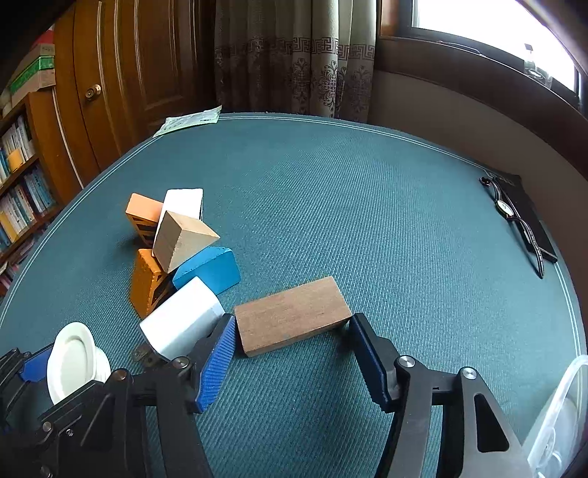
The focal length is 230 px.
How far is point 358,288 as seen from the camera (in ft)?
0.464

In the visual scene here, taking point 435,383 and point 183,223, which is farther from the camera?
point 183,223

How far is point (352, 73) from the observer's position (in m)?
0.445

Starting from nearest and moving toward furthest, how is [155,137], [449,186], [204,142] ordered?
[449,186]
[204,142]
[155,137]

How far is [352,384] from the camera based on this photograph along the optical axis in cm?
10.4

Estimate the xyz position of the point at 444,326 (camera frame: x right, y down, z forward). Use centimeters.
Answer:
(9.8, 4.4, 12.0)

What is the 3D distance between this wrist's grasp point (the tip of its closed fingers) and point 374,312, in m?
0.047

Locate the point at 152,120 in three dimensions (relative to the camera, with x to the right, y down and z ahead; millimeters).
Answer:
(-623, -605, 703)

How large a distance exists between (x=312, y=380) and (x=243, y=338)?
0.139ft

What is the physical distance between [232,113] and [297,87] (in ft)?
0.838

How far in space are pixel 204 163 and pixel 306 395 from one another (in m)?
0.274

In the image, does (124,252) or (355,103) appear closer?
(124,252)

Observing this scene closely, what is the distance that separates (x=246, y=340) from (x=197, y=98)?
1.063 m

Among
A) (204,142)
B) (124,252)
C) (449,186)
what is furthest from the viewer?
(204,142)

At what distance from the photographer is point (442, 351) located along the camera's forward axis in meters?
0.110

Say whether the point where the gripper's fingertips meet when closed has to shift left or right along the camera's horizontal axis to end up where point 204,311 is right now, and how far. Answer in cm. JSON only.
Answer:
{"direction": "left", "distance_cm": 4.5}

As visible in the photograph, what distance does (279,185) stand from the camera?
215 millimetres

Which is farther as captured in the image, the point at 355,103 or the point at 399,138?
the point at 355,103

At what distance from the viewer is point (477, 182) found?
24.3 centimetres

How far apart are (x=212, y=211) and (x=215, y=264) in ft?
0.290

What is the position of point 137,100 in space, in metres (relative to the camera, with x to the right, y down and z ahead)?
(-0.665, -0.666, 0.602)

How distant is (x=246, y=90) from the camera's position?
2.055 ft

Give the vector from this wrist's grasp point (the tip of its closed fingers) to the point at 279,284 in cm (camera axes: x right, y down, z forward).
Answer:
(-1.1, -2.0, 1.5)

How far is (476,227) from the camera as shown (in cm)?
18.1

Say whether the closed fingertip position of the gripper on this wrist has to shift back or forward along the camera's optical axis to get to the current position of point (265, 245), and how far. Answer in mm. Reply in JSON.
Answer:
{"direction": "forward", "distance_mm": 36}

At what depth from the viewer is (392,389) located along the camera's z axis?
6.4 cm
